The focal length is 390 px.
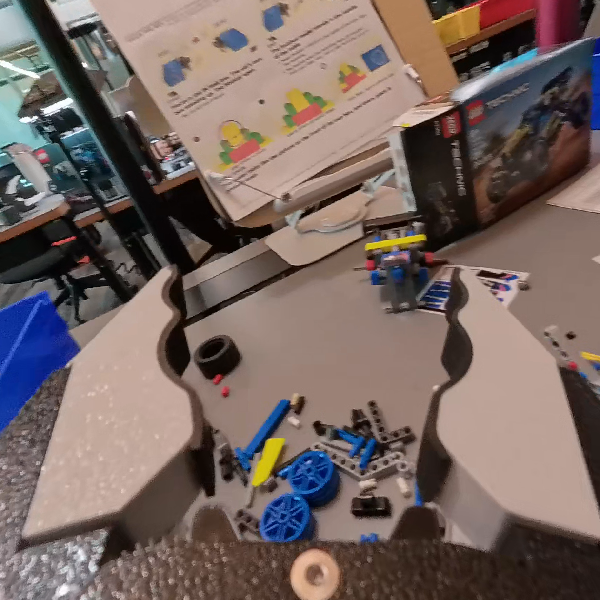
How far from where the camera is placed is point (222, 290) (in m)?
0.561

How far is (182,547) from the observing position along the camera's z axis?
0.177ft

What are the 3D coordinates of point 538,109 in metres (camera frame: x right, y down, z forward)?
(0.257, -0.206, 0.414)

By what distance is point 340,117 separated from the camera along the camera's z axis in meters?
0.468

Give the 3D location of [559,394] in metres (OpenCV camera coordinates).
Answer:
(0.054, 0.020, 0.079)

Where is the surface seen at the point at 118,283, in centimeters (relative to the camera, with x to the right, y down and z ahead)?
(-89.3, -8.3, 199.2)

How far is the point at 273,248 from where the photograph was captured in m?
0.614

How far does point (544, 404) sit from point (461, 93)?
42.0cm

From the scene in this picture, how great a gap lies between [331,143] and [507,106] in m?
0.189

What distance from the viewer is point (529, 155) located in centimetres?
43.0

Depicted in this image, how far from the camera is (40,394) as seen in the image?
3.28 inches

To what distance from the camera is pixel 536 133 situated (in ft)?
1.392

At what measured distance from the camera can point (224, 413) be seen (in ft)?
1.140

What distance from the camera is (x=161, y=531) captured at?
0.068 m
